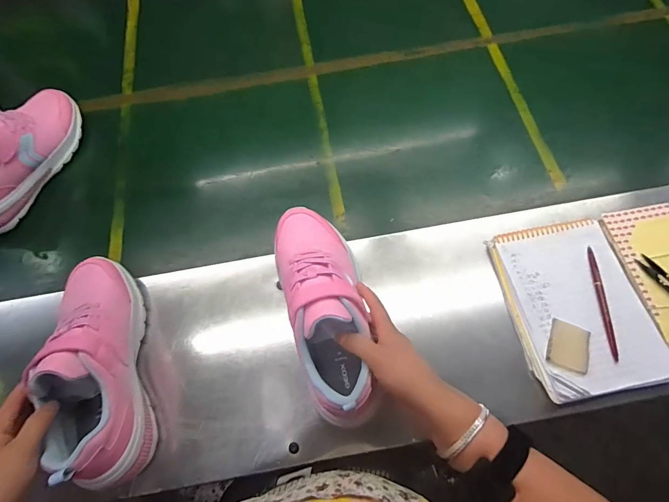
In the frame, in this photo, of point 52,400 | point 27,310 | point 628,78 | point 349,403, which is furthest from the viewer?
point 628,78

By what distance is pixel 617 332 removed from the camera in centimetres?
46.9

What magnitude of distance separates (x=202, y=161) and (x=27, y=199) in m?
0.281

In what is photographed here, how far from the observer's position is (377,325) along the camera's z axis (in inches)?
16.49

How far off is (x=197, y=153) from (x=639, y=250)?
2.361ft

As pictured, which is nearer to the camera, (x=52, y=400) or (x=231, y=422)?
(x=52, y=400)

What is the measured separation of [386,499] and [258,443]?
0.818 ft

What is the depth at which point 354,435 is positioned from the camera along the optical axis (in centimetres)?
45.1

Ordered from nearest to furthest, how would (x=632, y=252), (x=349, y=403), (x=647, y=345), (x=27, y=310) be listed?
(x=349, y=403) < (x=647, y=345) < (x=632, y=252) < (x=27, y=310)

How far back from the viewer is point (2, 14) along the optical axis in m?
0.845

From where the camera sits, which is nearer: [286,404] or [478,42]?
[286,404]

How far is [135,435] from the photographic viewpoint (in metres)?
0.424

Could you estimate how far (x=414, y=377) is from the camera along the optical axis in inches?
14.41

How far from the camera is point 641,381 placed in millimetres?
442

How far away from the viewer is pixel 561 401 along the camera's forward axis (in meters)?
0.437

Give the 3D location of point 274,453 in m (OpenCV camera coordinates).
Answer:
(-0.070, 0.234, 0.453)

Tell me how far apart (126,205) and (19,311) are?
0.309 meters

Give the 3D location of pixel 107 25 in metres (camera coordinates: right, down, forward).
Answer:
(-0.542, -0.539, 0.923)

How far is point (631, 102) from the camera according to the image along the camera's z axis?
81.8 cm

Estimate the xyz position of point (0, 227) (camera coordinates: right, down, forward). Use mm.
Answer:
(-532, -37, 625)

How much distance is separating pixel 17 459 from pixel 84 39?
0.924 metres

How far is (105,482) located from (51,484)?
65mm

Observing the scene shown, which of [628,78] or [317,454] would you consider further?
[628,78]
